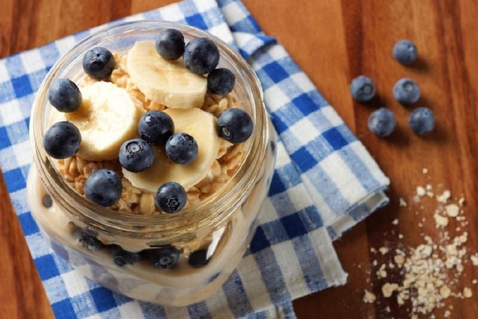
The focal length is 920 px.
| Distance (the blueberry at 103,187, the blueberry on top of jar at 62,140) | 2.2 cm |
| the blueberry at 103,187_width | 1.3 cm |
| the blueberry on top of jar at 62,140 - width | 1.4 cm |
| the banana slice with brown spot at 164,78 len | 3.3 cm |
